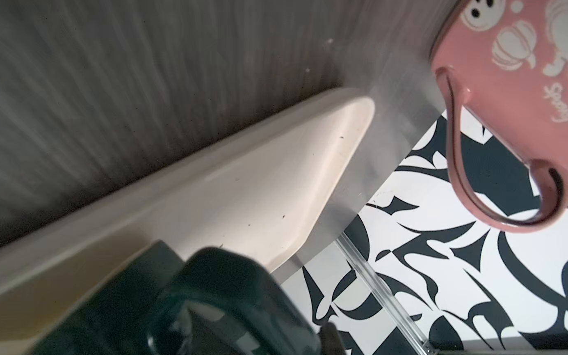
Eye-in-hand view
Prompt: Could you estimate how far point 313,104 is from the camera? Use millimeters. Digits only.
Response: 112

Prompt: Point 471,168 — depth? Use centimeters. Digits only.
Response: 42.5

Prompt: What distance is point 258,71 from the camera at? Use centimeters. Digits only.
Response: 9.3

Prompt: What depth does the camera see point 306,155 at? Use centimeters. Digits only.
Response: 16.5

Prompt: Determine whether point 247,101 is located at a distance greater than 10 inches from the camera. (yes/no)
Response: No.

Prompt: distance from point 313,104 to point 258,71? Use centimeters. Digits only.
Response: 2.8

